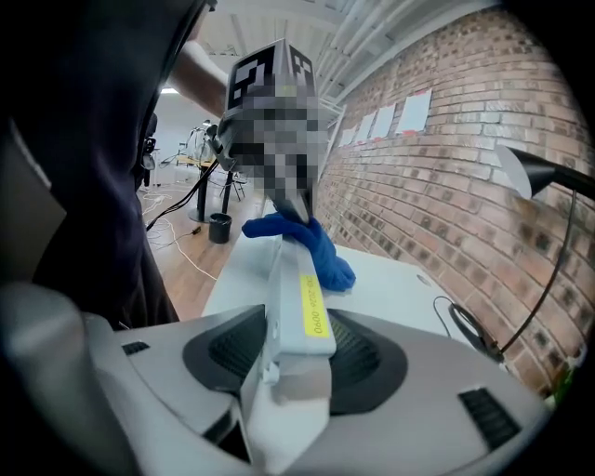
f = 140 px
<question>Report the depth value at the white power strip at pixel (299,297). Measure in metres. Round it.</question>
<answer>~0.10 metres.</answer>
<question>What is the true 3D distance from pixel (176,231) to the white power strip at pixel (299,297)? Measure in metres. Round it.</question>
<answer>~1.70 metres.</answer>
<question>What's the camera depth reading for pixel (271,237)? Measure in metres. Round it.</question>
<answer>~0.26 metres.</answer>
